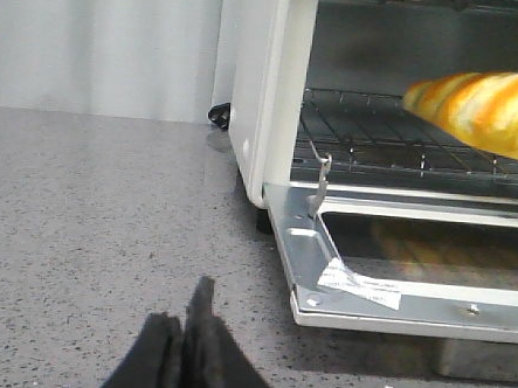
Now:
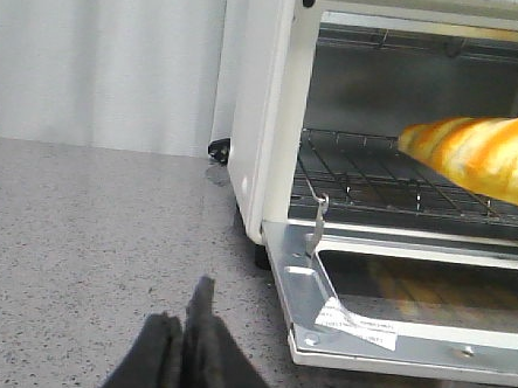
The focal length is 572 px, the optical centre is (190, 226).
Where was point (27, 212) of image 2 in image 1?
[25, 180]
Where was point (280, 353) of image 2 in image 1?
[282, 316]
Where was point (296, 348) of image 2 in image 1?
[298, 309]
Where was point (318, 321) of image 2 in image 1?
[321, 282]
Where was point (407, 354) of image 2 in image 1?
[411, 313]
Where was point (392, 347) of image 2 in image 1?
[395, 306]
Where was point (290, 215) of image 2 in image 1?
[292, 178]
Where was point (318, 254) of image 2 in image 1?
[321, 215]
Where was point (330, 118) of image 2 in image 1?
[333, 77]
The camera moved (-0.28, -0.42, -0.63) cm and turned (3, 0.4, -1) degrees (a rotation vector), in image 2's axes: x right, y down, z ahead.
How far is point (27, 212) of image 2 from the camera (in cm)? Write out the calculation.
Match in image 1: (25, 180)
Lens distortion: small
Without the rotation = (25, 180) rotated by (-3, -0.4, 1) degrees = (22, 207)
Disparity in x = 22 - 27 = -5 px, too small to triangulate
Depth ~ 50.6 cm
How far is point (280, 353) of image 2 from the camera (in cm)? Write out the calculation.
Match in image 1: (282, 316)
Lens distortion: small
Without the rotation = (282, 316) rotated by (-3, -0.4, 1) degrees = (277, 348)
Disparity in y = 348 - 353 = -5 px, too small to triangulate
Depth ~ 32.3 cm
